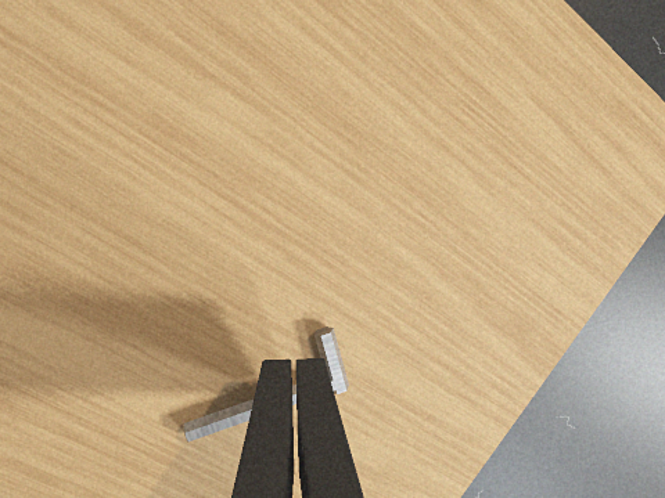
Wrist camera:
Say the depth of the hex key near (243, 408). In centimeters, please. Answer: 12.6
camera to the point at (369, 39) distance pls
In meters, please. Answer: 0.121
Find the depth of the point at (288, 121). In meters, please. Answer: 0.120
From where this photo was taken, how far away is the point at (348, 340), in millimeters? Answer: 135
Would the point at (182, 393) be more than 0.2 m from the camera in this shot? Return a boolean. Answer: false
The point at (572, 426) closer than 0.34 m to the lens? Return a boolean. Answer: true
